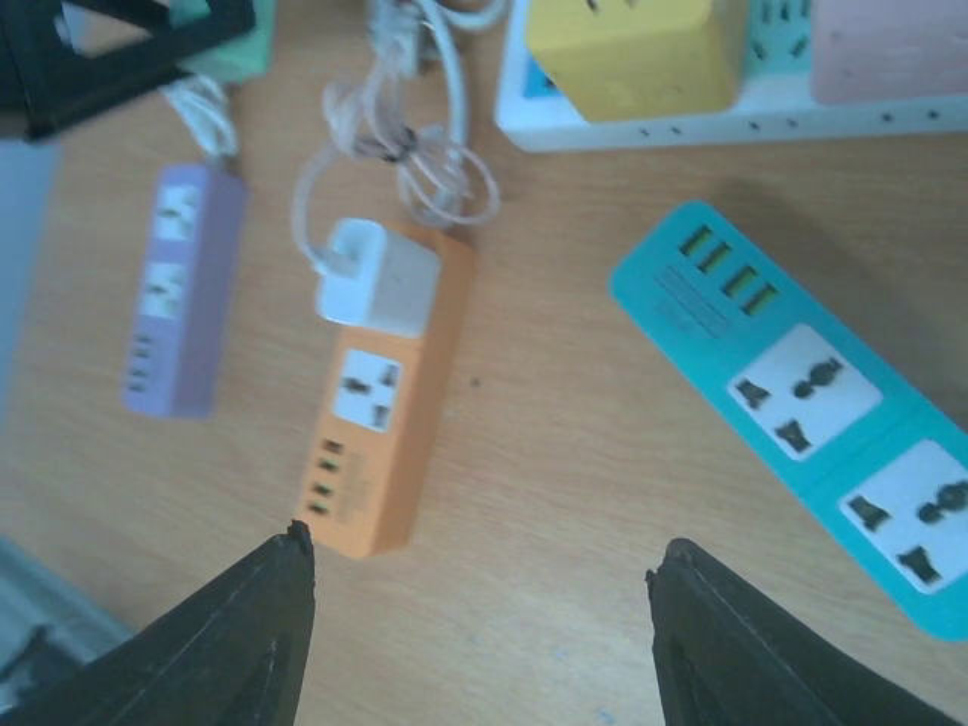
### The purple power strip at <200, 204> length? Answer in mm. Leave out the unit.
156

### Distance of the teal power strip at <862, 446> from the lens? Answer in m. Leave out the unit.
0.185

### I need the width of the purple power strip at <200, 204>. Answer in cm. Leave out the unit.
5.8

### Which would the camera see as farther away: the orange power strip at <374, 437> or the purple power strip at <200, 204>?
purple power strip

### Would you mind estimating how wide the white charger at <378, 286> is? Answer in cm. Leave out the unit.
4.0

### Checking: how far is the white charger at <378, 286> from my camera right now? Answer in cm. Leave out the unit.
23.6

